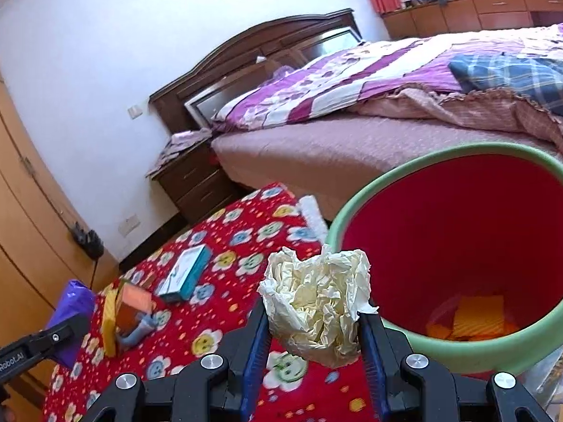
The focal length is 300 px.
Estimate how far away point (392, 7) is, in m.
2.465
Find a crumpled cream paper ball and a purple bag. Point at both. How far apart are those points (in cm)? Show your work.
Crumpled cream paper ball: pixel (319, 299), depth ≈ 10.2 cm
Purple bag: pixel (71, 304), depth ≈ 17.1 cm
Offset across the image ≈ 20.4 cm
Depth offset = 17.1 - 10.2 = 6.9 cm
Straight-line distance = √(offset across the image² + depth offset²) = √(20.4² + 6.9²) = 21.5 cm
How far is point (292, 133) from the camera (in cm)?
111.8
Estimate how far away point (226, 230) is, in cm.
43.9
